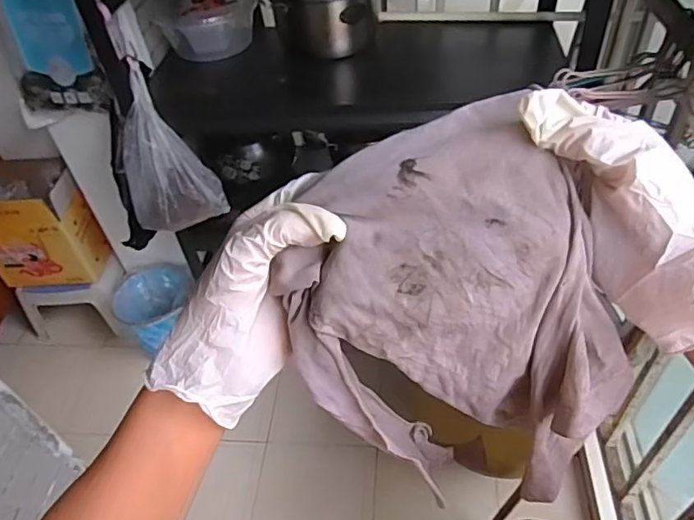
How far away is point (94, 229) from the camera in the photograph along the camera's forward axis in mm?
1574

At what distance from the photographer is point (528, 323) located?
0.286 meters

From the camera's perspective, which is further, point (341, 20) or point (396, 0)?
point (396, 0)

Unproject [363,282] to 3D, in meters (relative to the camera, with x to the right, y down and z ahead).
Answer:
(0.009, 0.012, 0.283)

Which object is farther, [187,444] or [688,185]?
[187,444]

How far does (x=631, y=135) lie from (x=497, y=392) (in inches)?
6.23

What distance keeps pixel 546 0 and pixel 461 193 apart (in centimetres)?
114.6

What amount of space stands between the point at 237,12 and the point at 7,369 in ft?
4.198

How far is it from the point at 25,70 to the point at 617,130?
1288 mm

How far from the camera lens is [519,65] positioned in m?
1.323

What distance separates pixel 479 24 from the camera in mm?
1293

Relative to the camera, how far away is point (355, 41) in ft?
3.885

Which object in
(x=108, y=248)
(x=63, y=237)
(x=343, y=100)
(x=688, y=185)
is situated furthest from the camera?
(x=108, y=248)

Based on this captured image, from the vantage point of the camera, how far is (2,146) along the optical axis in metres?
1.578

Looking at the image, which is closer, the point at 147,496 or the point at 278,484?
the point at 147,496

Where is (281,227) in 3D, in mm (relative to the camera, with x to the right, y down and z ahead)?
(-34, -17, 283)

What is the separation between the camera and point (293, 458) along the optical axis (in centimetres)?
139.2

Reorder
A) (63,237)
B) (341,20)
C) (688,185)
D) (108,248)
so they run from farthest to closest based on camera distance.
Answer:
(108,248), (63,237), (341,20), (688,185)

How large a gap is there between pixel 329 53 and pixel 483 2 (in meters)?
0.390

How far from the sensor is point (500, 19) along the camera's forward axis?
1.265m

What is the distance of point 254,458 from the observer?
1.400 metres

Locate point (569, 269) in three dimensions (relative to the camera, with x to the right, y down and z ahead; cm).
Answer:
(11.4, 0.5, 27.2)

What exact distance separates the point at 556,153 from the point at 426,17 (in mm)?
1129
